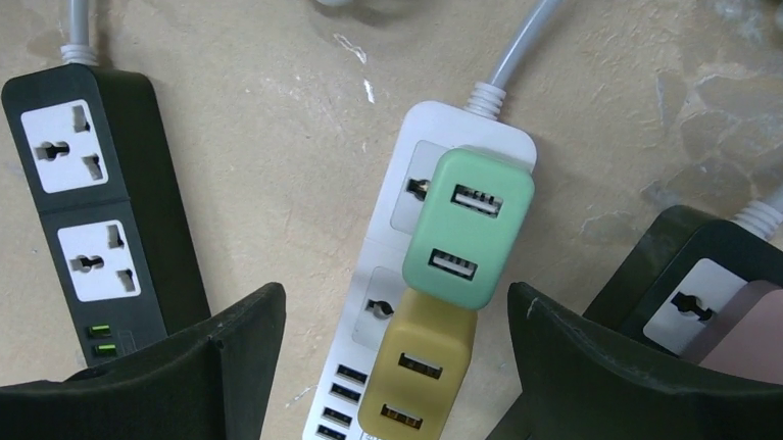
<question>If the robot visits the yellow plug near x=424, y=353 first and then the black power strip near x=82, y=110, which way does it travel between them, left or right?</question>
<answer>Left.</answer>
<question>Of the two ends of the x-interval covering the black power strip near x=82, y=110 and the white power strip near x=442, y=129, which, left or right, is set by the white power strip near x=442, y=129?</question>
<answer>Right.</answer>
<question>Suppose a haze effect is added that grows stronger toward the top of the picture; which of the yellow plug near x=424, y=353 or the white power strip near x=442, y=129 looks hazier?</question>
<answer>The white power strip.</answer>
